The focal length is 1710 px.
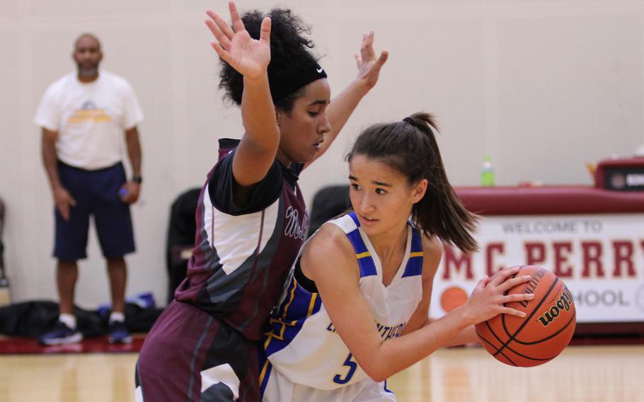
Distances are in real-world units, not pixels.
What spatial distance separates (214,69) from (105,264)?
1902mm

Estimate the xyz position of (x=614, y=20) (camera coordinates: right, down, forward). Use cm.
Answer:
(240, -148, 1399)

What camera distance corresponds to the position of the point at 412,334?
15.2 ft

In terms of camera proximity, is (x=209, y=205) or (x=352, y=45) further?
(x=352, y=45)

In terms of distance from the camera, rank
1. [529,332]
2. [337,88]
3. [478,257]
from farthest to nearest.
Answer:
[337,88] → [478,257] → [529,332]

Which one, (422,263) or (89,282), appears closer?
(422,263)

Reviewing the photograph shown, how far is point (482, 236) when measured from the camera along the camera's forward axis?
1130 centimetres

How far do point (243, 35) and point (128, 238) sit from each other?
830 centimetres

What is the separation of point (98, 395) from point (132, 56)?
19.1 ft

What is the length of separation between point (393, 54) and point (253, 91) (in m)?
10.1

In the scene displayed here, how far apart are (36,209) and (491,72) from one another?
157 inches

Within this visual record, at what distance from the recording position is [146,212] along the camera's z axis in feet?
47.2

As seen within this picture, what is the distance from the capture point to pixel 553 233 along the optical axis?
11289 mm

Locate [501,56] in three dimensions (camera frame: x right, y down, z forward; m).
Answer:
(1.49, -1.20, 14.13)

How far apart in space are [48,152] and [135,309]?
174 cm

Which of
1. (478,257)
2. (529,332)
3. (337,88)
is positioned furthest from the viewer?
(337,88)

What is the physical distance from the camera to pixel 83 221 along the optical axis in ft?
40.8

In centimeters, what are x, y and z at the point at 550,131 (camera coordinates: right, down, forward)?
(190, -58, 1412)

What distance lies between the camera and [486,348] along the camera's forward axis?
497cm

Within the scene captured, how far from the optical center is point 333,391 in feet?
17.4

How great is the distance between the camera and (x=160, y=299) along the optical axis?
565 inches

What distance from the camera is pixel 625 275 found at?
1114cm

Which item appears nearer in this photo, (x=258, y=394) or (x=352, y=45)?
(x=258, y=394)
